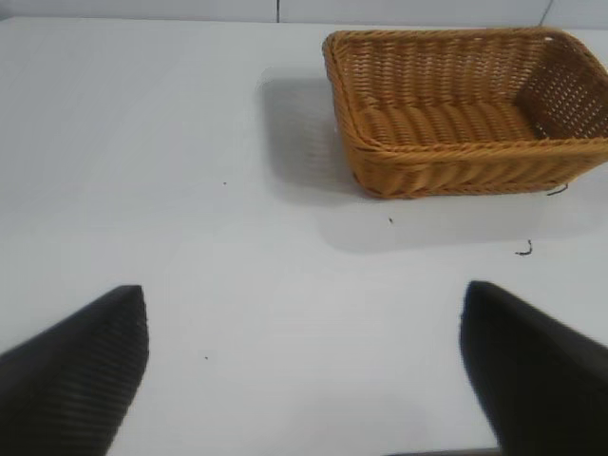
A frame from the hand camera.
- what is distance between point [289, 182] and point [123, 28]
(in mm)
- 347mm
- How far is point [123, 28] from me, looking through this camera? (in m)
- 0.647m
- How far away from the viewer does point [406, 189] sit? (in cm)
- 46.0cm
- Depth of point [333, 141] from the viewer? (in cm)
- 53.3cm
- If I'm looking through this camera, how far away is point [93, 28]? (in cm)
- 64.2cm
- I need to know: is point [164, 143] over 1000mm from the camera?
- nope
